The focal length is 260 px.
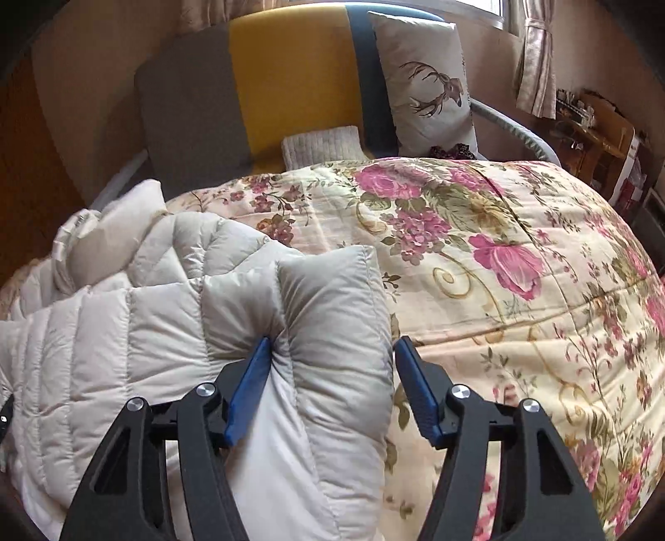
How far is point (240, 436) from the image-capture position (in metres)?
0.069

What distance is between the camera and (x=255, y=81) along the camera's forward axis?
0.571m

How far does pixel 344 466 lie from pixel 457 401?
5.1 centimetres

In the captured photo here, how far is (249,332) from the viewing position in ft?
0.374

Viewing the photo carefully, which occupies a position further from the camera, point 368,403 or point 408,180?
point 408,180

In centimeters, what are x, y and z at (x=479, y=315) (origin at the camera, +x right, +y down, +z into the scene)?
(10.4, 2.5, 15.7)

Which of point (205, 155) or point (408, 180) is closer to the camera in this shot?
point (408, 180)

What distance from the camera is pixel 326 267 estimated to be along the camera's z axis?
11.4cm

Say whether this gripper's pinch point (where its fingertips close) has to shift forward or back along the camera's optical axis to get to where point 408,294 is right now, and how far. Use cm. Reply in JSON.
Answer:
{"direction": "forward", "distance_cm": 4.2}

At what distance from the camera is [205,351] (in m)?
0.111

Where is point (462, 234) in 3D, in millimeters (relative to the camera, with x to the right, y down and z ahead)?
(116, -40, 201)

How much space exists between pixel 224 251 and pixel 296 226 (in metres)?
0.066

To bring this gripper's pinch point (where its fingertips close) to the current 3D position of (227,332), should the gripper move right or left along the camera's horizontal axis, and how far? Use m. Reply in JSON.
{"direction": "left", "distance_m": 0.051}

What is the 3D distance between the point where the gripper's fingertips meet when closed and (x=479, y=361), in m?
0.096

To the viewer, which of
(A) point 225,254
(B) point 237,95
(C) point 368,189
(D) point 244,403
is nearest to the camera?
(D) point 244,403

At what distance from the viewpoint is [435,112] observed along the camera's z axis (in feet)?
1.936

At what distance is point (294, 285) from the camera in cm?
11.5

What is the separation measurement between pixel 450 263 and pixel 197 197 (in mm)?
267

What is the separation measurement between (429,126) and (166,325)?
79.0 cm

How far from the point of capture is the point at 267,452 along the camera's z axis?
79 mm

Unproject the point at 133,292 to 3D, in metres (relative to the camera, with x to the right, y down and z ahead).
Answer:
(-0.114, 0.007, 0.116)

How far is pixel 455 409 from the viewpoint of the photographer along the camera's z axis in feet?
0.221

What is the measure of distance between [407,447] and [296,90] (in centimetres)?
83.7

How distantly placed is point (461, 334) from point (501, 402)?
55 millimetres

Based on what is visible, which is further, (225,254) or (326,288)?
(225,254)

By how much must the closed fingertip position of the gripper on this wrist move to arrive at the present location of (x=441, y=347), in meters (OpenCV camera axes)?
(0.069, 0.006, 0.018)

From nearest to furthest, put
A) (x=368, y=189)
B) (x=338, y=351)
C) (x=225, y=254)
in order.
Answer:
(x=338, y=351) < (x=225, y=254) < (x=368, y=189)
